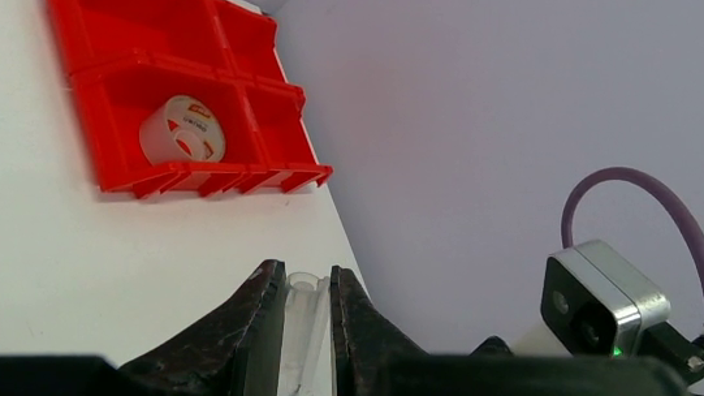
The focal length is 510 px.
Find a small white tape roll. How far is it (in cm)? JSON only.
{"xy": [184, 130], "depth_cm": 58.3}
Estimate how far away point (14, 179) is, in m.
0.423
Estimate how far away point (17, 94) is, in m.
0.454
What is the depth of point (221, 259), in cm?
57.8
